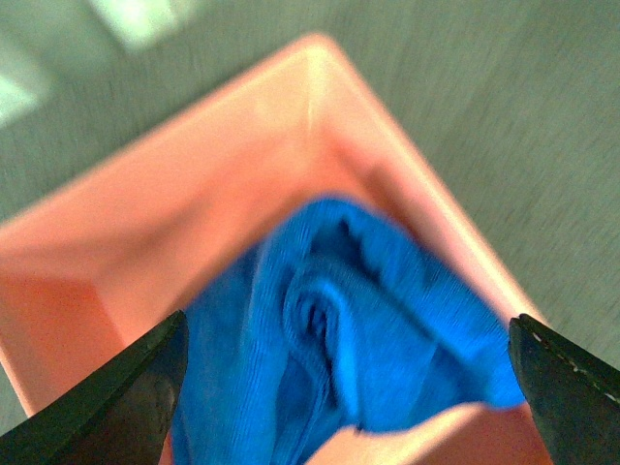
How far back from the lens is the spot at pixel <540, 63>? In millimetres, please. Roughly 338 mm.
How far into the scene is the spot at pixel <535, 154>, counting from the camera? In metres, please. 0.320 m, roughly.
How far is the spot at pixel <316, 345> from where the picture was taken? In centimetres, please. About 23.3 cm from the camera.
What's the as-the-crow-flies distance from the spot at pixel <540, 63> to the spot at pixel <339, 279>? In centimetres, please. Somewhere around 28.3 cm.
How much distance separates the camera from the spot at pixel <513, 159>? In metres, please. 0.319 m from the camera.
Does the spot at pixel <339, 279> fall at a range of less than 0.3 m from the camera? Yes.
